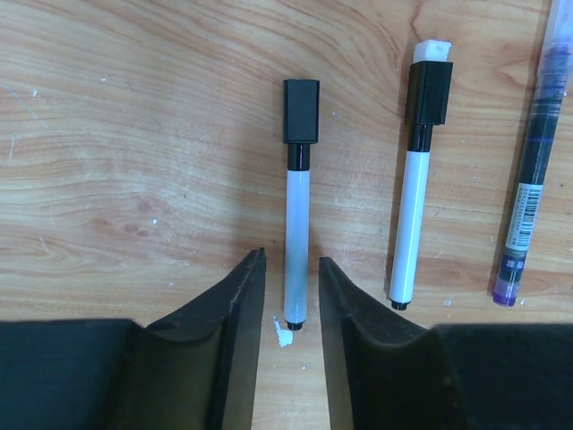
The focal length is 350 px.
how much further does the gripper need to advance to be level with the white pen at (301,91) About 0.033 metres.
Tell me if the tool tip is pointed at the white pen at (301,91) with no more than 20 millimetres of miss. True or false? False.
